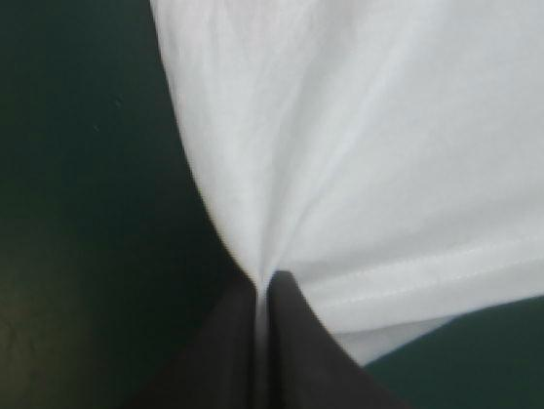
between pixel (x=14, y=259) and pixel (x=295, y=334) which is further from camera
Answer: pixel (x=14, y=259)
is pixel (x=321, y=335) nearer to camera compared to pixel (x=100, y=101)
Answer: yes
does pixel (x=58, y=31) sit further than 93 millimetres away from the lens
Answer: yes
